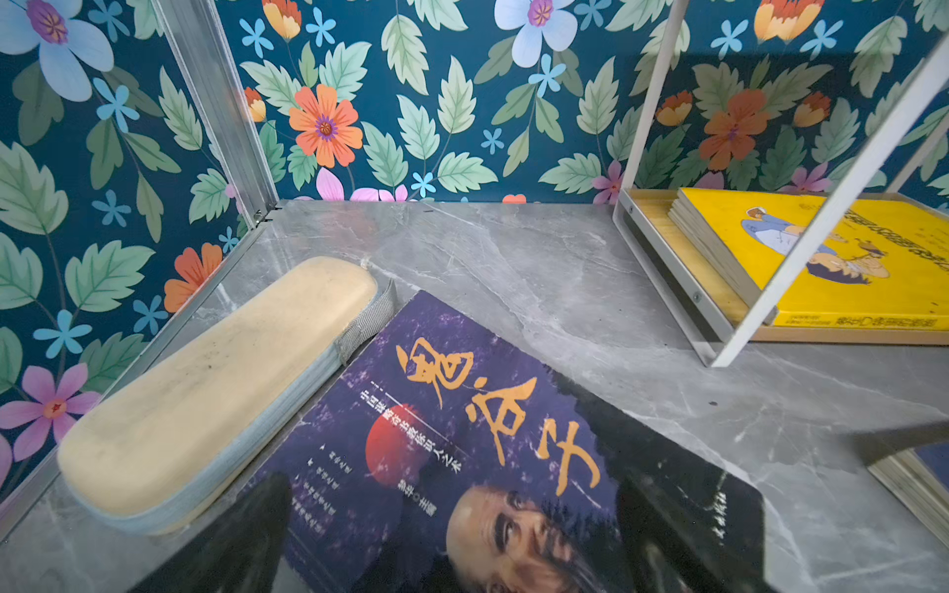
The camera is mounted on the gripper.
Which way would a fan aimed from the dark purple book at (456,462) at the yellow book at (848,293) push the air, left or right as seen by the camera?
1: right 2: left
1: right
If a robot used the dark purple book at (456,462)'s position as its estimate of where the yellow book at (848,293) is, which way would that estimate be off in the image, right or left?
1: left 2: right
1: left
